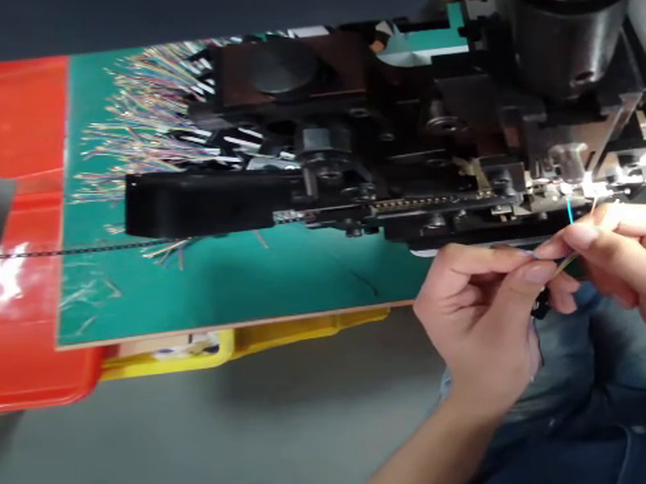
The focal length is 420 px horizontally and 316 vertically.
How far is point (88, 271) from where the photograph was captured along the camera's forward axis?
0.480 meters

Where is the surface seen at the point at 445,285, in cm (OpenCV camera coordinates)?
(6.2, 3.3, 23.1)

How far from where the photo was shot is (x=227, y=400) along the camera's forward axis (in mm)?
1348

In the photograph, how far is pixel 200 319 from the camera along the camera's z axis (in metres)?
0.422

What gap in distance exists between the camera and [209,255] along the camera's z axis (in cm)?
42.9

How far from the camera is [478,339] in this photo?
22.8 cm

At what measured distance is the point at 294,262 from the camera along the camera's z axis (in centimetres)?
39.4

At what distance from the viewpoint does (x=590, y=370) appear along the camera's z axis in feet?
1.253

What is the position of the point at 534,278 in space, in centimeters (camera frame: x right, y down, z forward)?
(10.1, 2.7, 19.9)

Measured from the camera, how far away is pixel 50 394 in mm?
686

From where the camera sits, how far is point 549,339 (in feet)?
1.193
